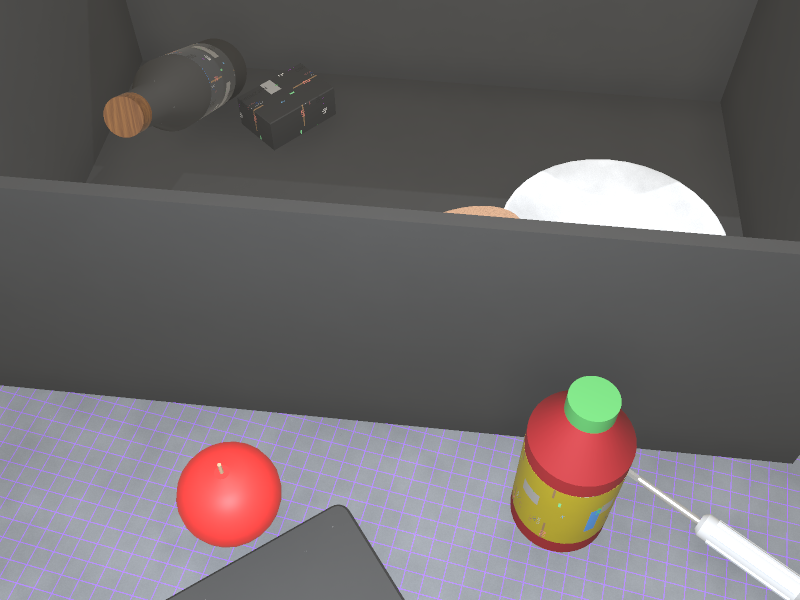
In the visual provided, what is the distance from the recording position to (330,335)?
558 mm

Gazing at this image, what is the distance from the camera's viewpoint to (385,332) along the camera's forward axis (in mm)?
549

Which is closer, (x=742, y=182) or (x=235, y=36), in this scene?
(x=742, y=182)

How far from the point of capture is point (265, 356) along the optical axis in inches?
23.10

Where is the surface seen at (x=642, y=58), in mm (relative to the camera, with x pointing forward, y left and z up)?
(826, -230, 229)

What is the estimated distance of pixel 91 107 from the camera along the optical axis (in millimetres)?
786

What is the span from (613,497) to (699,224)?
300 mm

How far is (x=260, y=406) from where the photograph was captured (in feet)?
2.105

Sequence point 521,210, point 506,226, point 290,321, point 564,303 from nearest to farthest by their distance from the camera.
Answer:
point 506,226, point 564,303, point 290,321, point 521,210

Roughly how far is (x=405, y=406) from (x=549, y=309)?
15.3 cm

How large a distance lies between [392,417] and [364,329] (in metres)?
0.109

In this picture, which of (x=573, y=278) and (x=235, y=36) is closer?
(x=573, y=278)

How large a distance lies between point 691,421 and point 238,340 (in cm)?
31.0

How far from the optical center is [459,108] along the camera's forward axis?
85.0 cm

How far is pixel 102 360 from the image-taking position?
24.20 inches

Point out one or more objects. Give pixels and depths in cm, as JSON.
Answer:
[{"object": "screwdriver", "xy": [735, 547], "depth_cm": 56.5}]

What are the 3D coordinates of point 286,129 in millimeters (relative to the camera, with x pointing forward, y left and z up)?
(806, 105, 158)

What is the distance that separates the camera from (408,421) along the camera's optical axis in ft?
2.082
